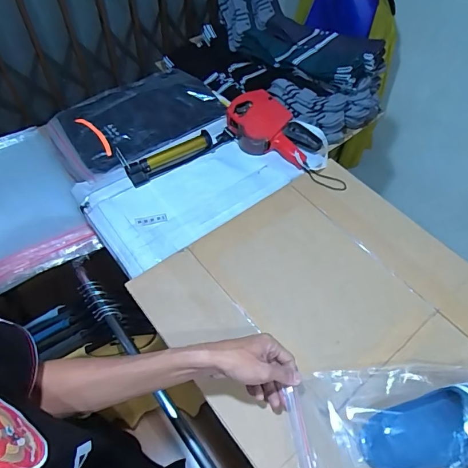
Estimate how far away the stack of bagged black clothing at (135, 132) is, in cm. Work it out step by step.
Endpoints: (60, 155), (209, 88)
Real span ≈ 39.0 cm
Span in pixels = √((209 − 60)² + (155 − 88)²) = 163 px
Focal length ≈ 400 px
Distance = focal length × real span ÷ span in pixels = 400 × 39.0 ÷ 163 = 95.7 cm
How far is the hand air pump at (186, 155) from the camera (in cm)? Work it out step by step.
Endpoints: (129, 178), (228, 128)
Real span ≈ 23.3 cm
Span in pixels = √((228 − 129)² + (178 − 128)²) = 111 px
Distance = focal length × real span ÷ span in pixels = 400 × 23.3 ÷ 111 = 84.0 cm
